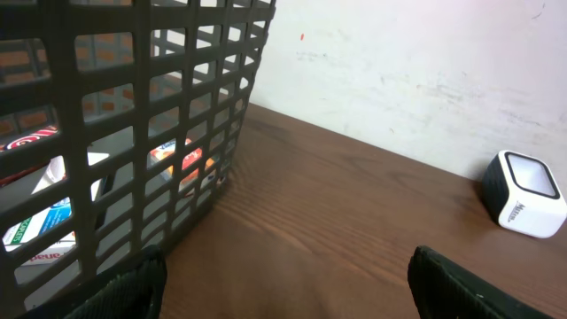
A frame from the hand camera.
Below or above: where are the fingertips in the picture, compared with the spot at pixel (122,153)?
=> below
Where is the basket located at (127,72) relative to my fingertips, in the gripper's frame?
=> 2.5 in left, then 2.1 in up, then 1.9 in forward
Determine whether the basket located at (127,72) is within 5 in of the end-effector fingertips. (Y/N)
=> Y
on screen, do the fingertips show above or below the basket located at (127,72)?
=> below
